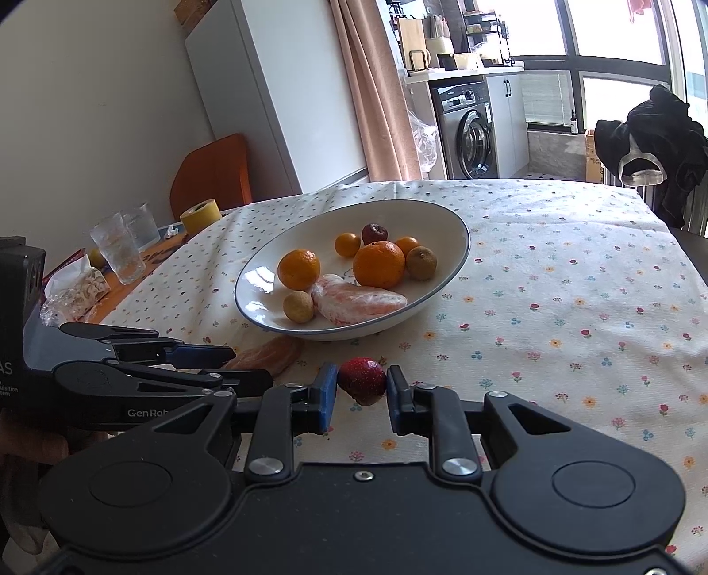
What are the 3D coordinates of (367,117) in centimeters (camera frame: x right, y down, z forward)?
(1.7, -66.4, 113.4)

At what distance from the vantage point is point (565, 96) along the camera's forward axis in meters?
1.889

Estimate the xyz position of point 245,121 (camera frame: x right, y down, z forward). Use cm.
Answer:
(-42.9, -61.8, 103.0)

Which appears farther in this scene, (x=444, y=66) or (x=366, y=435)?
(x=444, y=66)

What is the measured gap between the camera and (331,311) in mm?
241

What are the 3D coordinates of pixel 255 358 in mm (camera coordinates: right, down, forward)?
(-78, 48, 224)

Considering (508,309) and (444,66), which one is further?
(444,66)

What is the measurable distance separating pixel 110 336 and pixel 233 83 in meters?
1.130

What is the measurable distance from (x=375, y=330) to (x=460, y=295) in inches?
3.22

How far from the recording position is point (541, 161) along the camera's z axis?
2.290 metres

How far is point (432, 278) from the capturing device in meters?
0.258

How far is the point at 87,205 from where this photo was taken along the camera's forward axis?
3.066ft

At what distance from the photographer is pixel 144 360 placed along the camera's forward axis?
19.3cm

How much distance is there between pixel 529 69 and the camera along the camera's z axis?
1.926 meters

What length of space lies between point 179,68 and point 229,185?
2.195 ft

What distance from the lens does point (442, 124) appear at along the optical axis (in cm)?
146.0

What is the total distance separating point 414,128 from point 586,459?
1434 millimetres

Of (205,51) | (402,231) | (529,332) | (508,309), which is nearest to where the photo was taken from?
(529,332)

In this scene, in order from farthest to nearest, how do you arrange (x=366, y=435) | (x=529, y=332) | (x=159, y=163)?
1. (x=159, y=163)
2. (x=529, y=332)
3. (x=366, y=435)

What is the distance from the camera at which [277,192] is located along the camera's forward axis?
3.697ft

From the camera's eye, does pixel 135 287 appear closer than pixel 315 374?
No

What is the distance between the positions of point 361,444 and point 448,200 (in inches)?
13.28

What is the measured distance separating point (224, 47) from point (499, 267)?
1.187 metres
